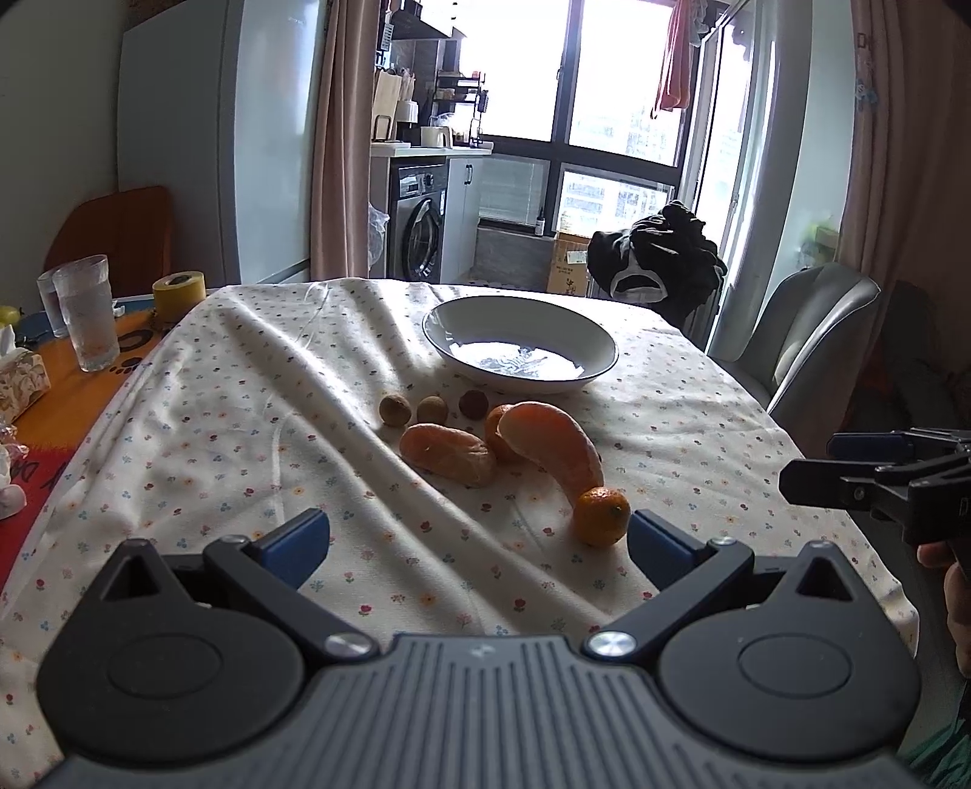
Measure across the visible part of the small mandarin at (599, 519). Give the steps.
Real span ≈ 3.9 cm
Edges: (592, 546), (608, 488)
Apparent span = √((608 - 592)² + (546 - 488)²) = 60 px
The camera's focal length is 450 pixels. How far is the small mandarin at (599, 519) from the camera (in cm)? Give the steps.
Depth = focal length × real span / apparent span = 450 × 3.9 / 60 = 29.2 cm
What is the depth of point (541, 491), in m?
0.33
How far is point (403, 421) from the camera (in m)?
0.37
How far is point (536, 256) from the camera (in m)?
2.83
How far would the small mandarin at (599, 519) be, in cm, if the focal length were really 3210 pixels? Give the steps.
Depth = focal length × real span / apparent span = 3210 × 3.9 / 60 = 208.7 cm
